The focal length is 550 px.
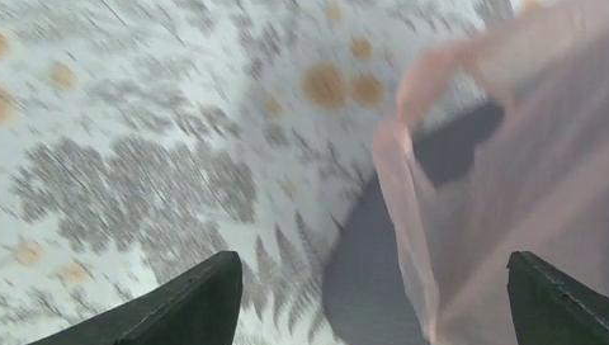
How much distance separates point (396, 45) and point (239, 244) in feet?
0.762

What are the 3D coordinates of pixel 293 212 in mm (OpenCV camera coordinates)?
(-7, 31, 432)

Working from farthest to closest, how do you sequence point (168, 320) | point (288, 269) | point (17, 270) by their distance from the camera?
point (288, 269)
point (17, 270)
point (168, 320)

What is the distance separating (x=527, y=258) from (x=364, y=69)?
36.9 centimetres

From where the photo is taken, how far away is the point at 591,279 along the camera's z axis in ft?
0.577

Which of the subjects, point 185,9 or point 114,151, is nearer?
point 114,151

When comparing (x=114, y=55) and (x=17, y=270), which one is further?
(x=114, y=55)

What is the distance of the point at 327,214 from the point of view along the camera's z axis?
1.454 ft

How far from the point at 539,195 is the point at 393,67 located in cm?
30.6

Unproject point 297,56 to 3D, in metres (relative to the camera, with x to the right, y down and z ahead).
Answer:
(-0.004, -0.095, 0.457)

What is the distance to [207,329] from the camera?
123 mm

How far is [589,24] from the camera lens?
21.7 centimetres

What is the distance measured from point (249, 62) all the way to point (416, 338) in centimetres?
24.6

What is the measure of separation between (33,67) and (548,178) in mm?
330

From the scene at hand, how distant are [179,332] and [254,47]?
36.2cm

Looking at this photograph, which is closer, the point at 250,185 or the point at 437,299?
the point at 437,299

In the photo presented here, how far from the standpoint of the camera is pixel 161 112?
1.339ft

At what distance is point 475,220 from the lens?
0.242 metres

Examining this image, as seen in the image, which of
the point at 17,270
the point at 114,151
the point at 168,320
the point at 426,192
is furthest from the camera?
the point at 114,151

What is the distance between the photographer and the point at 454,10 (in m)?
0.534

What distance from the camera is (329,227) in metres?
0.443

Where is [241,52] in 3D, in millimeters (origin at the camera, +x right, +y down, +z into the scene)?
(-47, -93, 439)

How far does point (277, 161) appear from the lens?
17.12 inches
